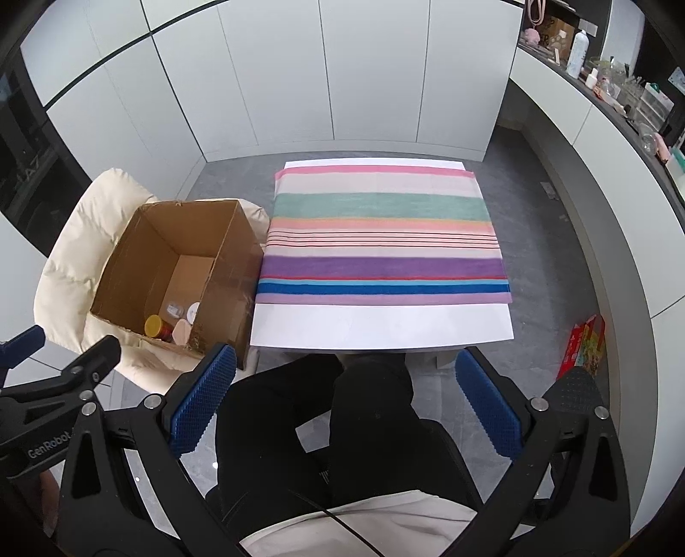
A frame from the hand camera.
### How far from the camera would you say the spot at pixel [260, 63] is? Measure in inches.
37.2 inches.

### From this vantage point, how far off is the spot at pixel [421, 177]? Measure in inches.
26.9 inches.

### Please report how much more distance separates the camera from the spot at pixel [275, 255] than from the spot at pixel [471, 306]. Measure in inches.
3.2 inches.

